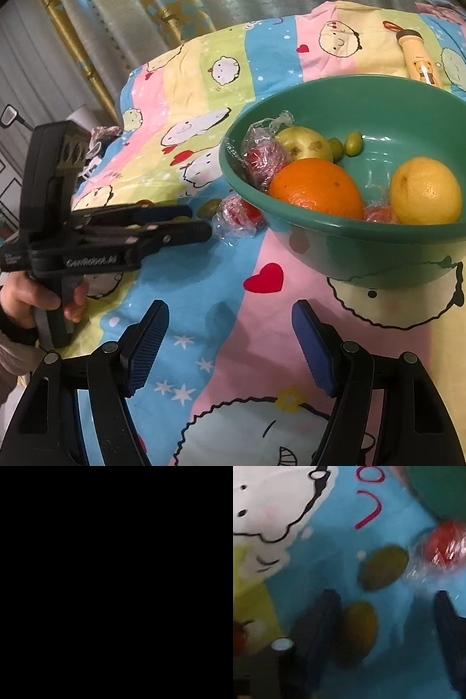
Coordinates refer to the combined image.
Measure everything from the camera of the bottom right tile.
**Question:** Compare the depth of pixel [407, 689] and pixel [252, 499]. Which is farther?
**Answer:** pixel [252, 499]

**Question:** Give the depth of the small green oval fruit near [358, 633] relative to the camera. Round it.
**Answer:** 0.11m

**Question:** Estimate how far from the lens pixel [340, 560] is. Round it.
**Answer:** 0.14m

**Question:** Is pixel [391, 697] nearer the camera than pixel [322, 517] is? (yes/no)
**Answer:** yes

